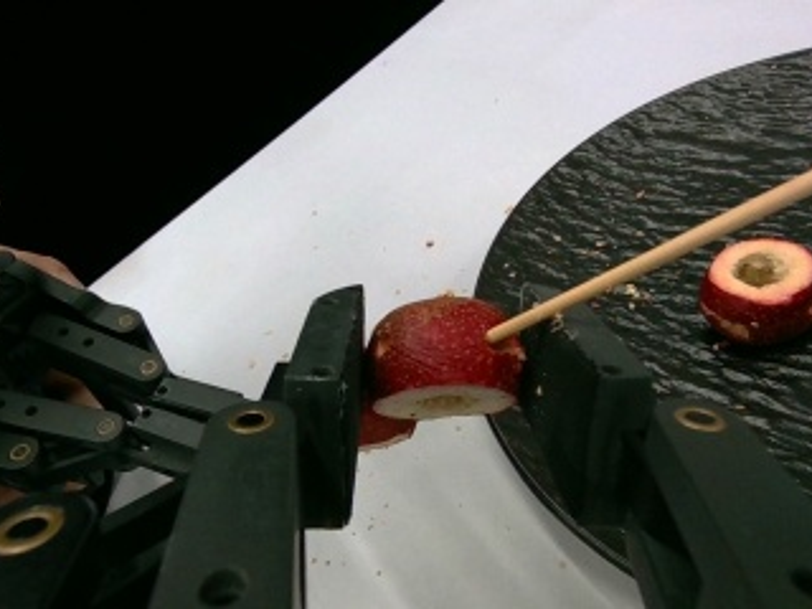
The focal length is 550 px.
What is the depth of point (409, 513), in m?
0.191
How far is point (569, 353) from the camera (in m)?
0.082
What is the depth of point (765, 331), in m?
0.151
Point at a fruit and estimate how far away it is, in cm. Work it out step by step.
Position in the image: (765, 288)
Edge pixels: (765, 239), (765, 343)
Size in the image = 343 - 239 = 104 px
Real size ≈ 3.0 cm
Depth = focal length · real size / size in the image = 550 · 3.0 / 104 = 15.9 cm
